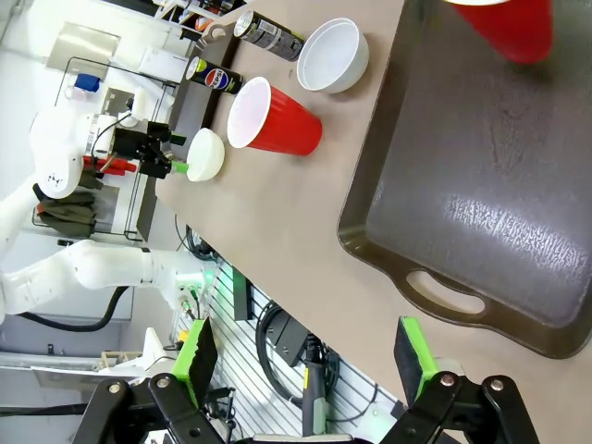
Operator: Pixel column 54, row 45 is how far from the camera? No need to be exact.
Robot: approximately 98 inches
Operator: Say which is more distant from the camera: pixel column 456, row 384 or pixel column 117, row 221.
Robot: pixel column 117, row 221
Operator: distance from pixel column 377, row 340 to pixel column 143, row 316? No need to be exact.
Robot: approximately 157 inches
Operator: Say how far pixel column 117, row 221 is from pixel column 379, row 198. No need to be exact.
Robot: approximately 161 inches
Operator: Is the separation between pixel column 143, row 316 and the camera under 200 inches? (yes/no)
Robot: yes
Operator: From where this photo was taken, how far away is pixel column 388, row 364? No need to be exact.
Robot: approximately 13 inches
Operator: Q: distance between pixel column 54, row 45 and pixel column 388, row 364? No need to be exact.
Robot: approximately 160 inches
